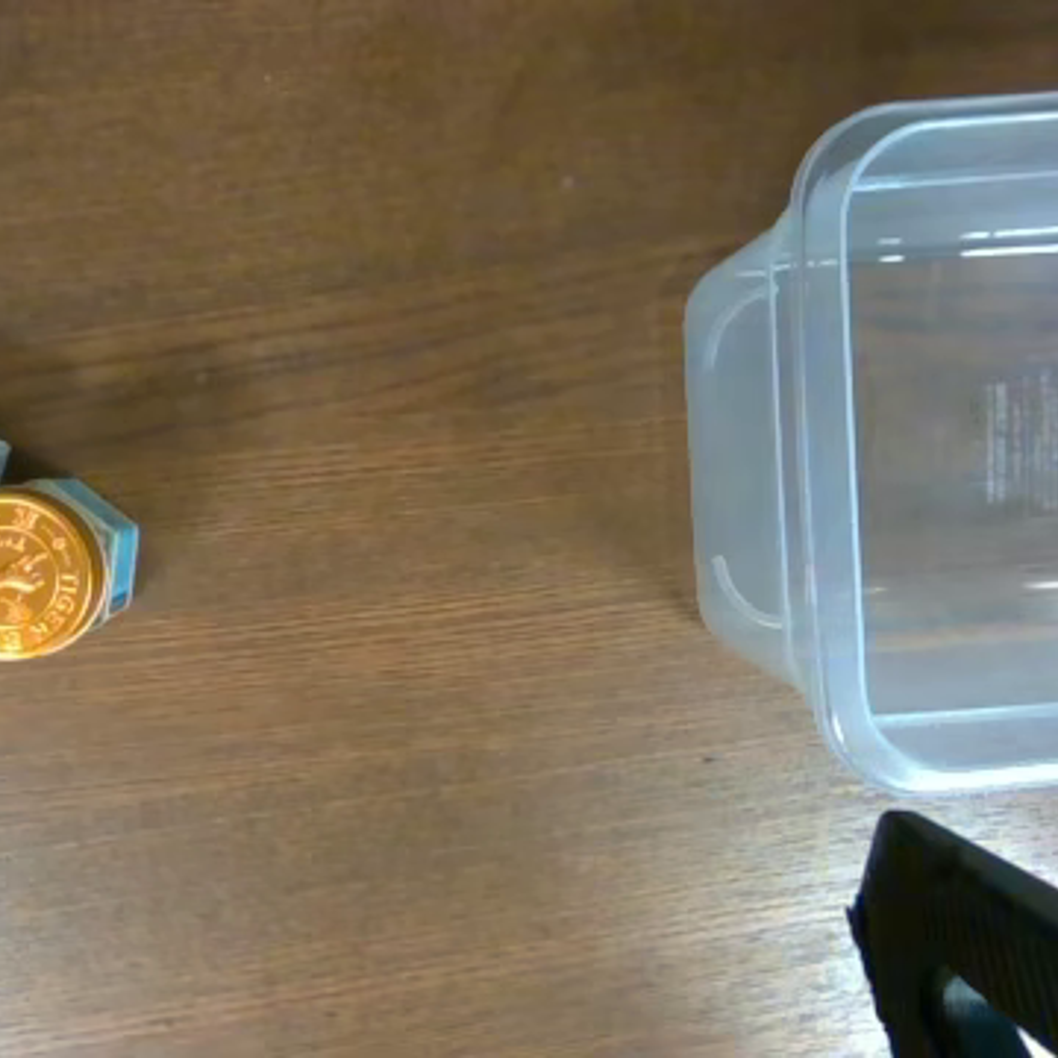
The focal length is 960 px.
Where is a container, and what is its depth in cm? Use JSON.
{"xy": [1015, 342], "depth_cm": 28.2}
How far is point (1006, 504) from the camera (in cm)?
28.5
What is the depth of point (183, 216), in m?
0.265
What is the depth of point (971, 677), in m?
0.288
